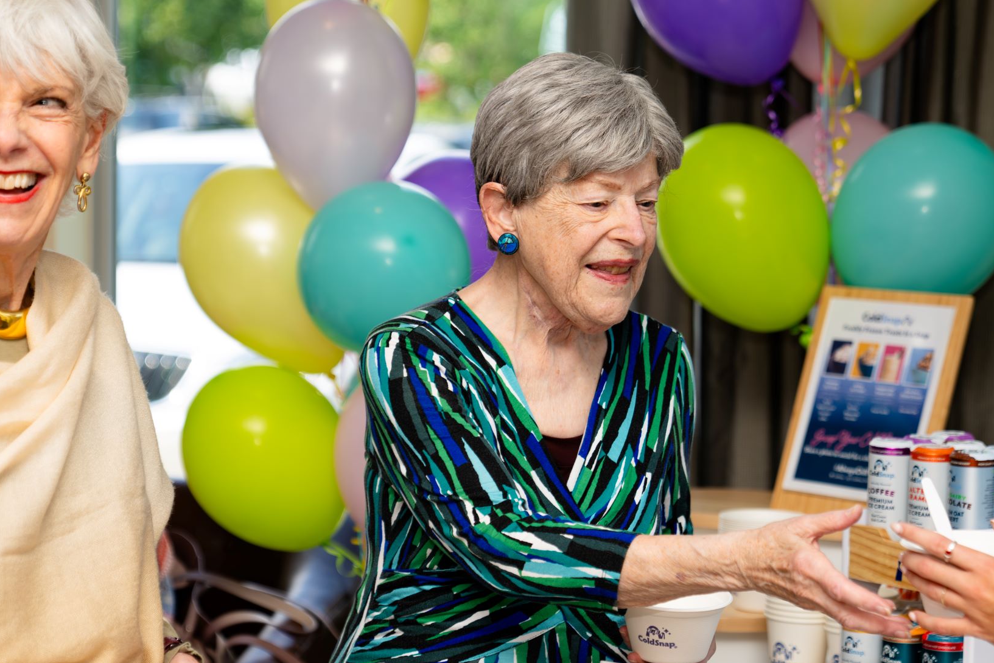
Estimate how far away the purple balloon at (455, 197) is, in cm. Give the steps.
Edge pixels: (422, 163), (489, 268)
Actual size ≈ 24.7 cm
Size in pixels = √((489 - 422)² + (268 - 163)²) = 125 px
Focal length ≈ 1400 px
Depth = focal length · actual size / size in pixels = 1400 · 24.7 / 125 = 276.6 cm
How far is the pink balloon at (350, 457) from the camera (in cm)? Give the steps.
Edge pixels: (358, 384), (356, 527)
Actual size ≈ 27.7 cm
Size in pixels = √((358 - 356)² + (527 - 384)²) = 143 px
Depth = focal length · actual size / size in pixels = 1400 · 27.7 / 143 = 271.2 cm
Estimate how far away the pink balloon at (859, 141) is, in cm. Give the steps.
Edge pixels: (819, 183), (886, 125)
Actual size ≈ 18.5 cm
Size in pixels = √((886 - 819)² + (183 - 125)²) = 89 px
Depth = focal length · actual size / size in pixels = 1400 · 18.5 / 89 = 291.0 cm
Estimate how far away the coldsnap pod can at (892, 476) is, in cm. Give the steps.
Edge pixels: (891, 436), (883, 527)
Actual size ≈ 12.4 cm
Size in pixels = √((891 - 883)² + (527 - 436)²) = 91 px
Depth = focal length · actual size / size in pixels = 1400 · 12.4 / 91 = 190.8 cm
